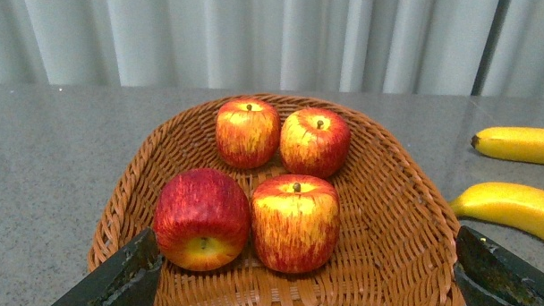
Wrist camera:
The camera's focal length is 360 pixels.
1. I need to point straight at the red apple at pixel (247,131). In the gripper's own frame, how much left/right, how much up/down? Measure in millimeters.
left: 29 and down: 87
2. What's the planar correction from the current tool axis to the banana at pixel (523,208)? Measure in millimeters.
right: 224 and down: 131
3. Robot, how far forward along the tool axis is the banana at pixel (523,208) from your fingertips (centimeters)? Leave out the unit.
17.7
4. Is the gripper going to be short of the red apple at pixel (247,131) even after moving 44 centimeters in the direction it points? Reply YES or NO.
NO
